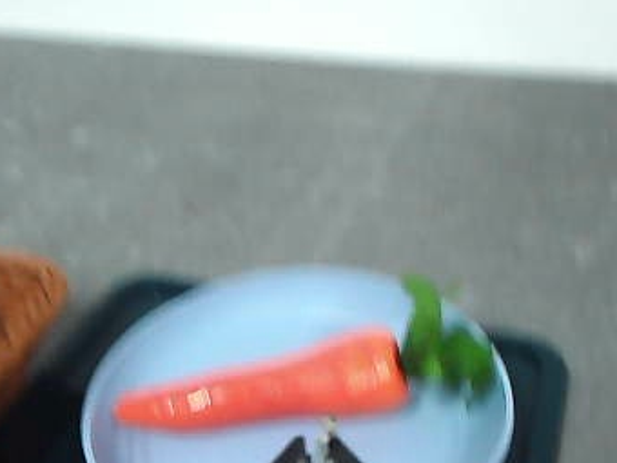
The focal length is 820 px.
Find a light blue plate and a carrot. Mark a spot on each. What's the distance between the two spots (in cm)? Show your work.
Light blue plate: at (438, 449), depth ≈ 38.1 cm
Carrot: at (349, 374), depth ≈ 38.1 cm
Difference across the image ≈ 5.4 cm
Depth difference = 38.1 - 38.1 = 0.0 cm
Total distance = √(difference across the image² + depth difference²) = √(5.4² + 0.0²) = 5.4 cm
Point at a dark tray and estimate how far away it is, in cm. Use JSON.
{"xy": [31, 453], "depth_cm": 39.9}
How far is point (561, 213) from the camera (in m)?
0.54
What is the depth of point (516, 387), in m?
0.41
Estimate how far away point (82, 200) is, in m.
0.59
